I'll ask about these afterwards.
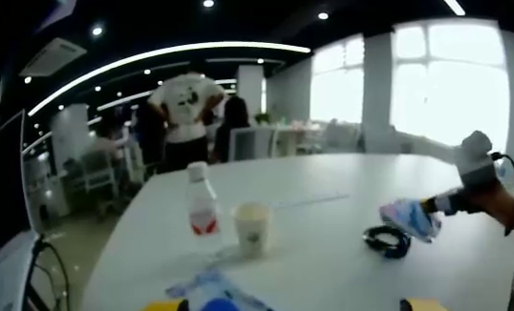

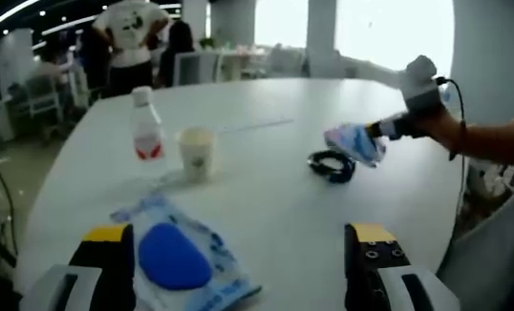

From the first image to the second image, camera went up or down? down
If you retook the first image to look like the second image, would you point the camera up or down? down
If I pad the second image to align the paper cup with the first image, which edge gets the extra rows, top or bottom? top
